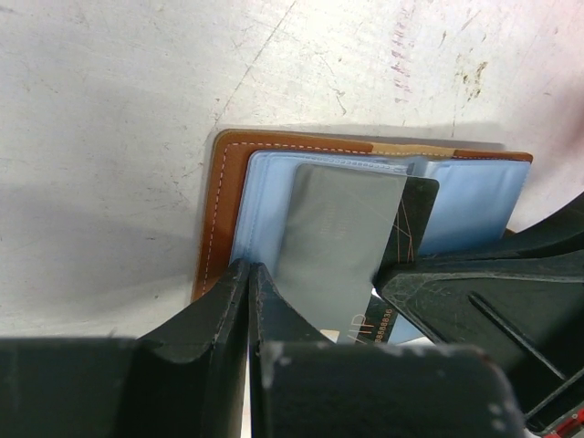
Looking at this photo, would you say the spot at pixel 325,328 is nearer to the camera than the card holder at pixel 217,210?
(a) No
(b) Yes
(a)
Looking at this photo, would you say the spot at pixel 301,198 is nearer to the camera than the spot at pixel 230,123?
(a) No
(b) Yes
(a)
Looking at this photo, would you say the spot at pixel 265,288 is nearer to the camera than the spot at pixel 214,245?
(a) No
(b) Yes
(b)
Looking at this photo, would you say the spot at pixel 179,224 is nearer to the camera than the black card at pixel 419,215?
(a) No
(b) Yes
(b)
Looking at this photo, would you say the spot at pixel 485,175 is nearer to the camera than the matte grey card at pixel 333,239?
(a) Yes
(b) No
(b)
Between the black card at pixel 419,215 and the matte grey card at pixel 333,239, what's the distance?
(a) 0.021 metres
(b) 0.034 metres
(b)
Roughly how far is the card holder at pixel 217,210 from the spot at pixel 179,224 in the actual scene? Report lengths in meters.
0.014 metres
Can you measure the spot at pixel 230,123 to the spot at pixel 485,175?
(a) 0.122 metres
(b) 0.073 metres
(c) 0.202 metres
(a)
